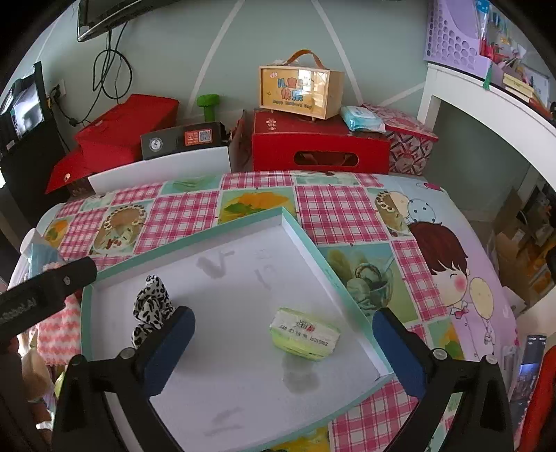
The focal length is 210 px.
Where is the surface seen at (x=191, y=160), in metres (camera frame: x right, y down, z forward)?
(-0.187, -0.176, 0.391)

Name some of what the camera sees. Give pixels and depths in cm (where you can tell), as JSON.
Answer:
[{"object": "wooden carry box", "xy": [301, 92], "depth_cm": 43.0}, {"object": "green tissue pack", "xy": [304, 333], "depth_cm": 13.8}, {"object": "white shelf", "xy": [487, 104]}, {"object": "leopard-print scrunchie", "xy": [151, 309], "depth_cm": 15.4}, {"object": "black box", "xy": [181, 139], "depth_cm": 36.8}]

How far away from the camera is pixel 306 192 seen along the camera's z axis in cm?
33.9

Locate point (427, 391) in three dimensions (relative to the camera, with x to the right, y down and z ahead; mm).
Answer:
(47, 47, 44)

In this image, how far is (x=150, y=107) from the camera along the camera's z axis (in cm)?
43.8

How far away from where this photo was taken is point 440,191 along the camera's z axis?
368mm

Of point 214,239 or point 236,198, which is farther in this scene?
point 236,198

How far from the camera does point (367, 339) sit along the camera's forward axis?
6.97 inches

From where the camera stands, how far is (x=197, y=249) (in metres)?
0.256

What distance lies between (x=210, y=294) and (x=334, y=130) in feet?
1.449

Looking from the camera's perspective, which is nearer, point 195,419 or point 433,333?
point 195,419

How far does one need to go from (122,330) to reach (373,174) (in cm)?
49.5

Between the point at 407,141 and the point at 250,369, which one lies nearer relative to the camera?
the point at 250,369

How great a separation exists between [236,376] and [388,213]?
31.2 cm

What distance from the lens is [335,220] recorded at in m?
0.301

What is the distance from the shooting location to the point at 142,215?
30.9 cm

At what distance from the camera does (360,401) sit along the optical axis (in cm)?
13.4

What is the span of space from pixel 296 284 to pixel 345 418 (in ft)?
0.504
